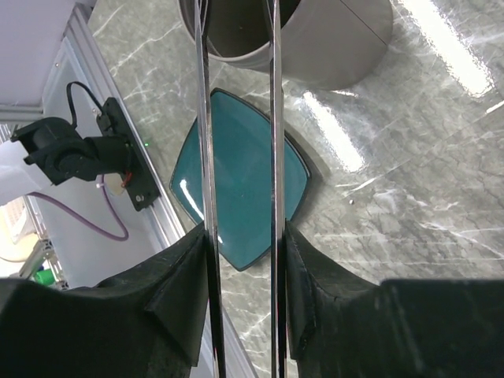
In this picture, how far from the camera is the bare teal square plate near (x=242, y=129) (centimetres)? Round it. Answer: 37
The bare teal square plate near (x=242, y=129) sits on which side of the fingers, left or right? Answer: left
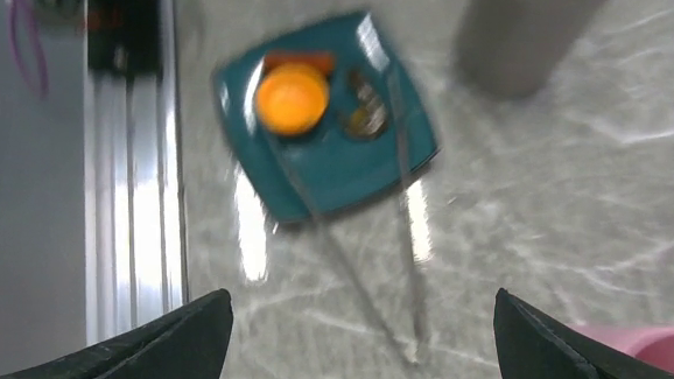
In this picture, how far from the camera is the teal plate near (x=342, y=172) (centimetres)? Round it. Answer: 43
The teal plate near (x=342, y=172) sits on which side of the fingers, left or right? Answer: left
